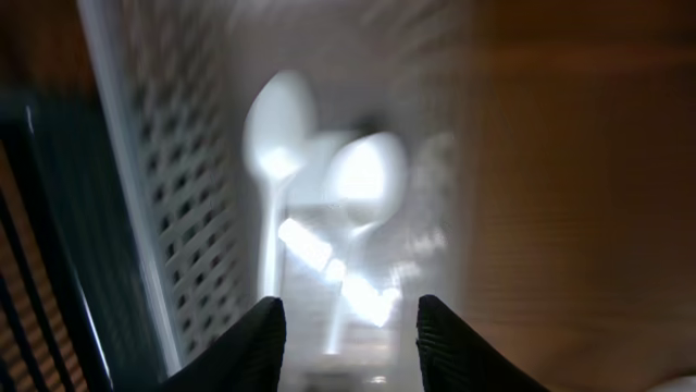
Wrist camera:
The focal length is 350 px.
The white spoon located at <281, 118>: offset from the fingertips, in the hand frame (centimeters)? Leave out the unit. Count right and up and forward as positive.
(-4.0, 2.4, 14.4)
